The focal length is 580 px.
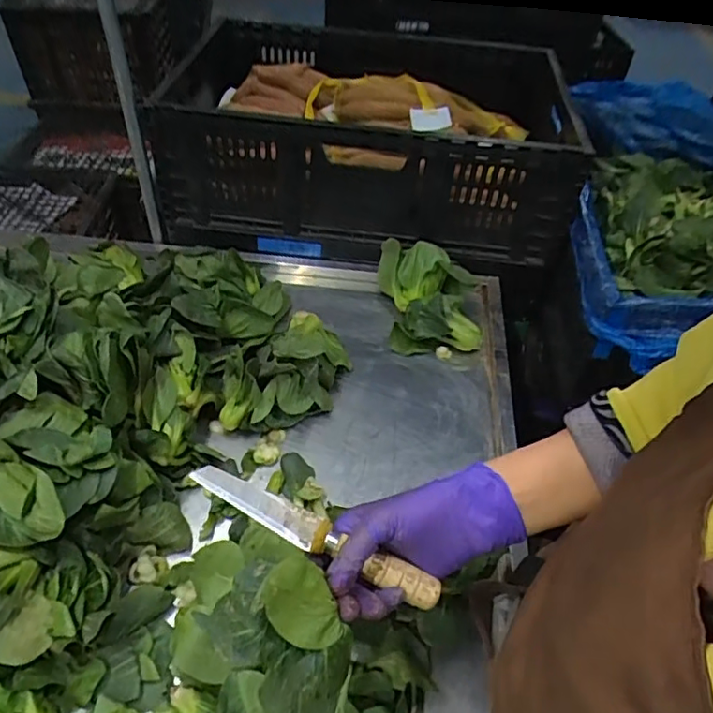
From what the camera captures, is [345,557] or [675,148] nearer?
[345,557]

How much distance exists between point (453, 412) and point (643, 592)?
0.51 m

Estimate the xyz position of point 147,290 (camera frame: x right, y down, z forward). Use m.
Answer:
(-0.252, -0.079, 0.704)

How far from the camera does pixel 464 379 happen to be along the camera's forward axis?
78.1cm

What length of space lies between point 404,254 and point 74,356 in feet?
1.56

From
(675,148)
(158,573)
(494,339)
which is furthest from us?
(675,148)

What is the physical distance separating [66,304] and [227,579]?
0.35 m

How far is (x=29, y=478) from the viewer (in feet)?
1.59

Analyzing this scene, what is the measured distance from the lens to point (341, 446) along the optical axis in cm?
69.9

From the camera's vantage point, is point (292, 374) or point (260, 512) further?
point (292, 374)

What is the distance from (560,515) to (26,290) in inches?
20.53

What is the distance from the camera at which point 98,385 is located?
0.57 metres

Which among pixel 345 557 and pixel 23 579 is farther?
pixel 23 579

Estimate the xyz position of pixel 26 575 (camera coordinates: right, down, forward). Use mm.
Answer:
(-276, 184, 487)

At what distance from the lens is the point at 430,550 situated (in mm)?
431

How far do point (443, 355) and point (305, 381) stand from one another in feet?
0.73

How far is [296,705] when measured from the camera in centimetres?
39.0

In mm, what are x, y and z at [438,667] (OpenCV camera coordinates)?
(76, 289, 542)

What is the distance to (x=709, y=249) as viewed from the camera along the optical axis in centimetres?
81.3

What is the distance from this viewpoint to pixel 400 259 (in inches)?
33.41

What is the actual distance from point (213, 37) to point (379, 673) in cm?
93.2

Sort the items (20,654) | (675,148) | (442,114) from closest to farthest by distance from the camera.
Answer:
1. (20,654)
2. (442,114)
3. (675,148)

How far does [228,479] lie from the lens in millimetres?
449
